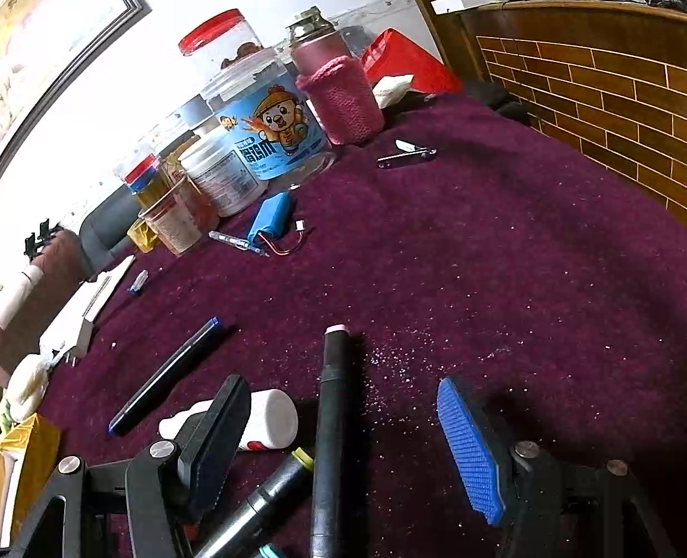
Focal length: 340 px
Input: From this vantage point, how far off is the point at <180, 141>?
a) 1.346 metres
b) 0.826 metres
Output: a
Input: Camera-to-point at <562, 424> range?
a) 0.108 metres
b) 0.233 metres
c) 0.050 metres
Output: a
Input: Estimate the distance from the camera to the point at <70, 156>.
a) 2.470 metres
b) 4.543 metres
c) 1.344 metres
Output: c
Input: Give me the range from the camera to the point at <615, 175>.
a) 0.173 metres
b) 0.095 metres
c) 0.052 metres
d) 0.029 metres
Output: a
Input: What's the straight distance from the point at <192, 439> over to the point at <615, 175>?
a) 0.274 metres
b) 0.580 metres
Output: a
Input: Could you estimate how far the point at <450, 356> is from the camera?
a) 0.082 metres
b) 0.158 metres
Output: b
